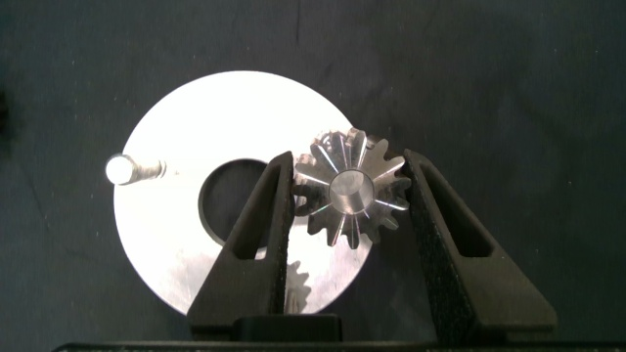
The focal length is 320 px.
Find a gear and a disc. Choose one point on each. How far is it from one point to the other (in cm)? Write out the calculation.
Gear: at (348, 187), depth ≈ 10.8 cm
Disc: at (242, 113), depth ≈ 15.9 cm
Offset in the image plane ≈ 6.0 cm
Depth offset = 15.9 - 10.8 = 5.1 cm
Total distance = √(offset in the image plane² + depth offset²) = √(6.0² + 5.1²) = 7.9 cm
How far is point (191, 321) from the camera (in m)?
0.063
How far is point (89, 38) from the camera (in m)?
0.162
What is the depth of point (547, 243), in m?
0.175
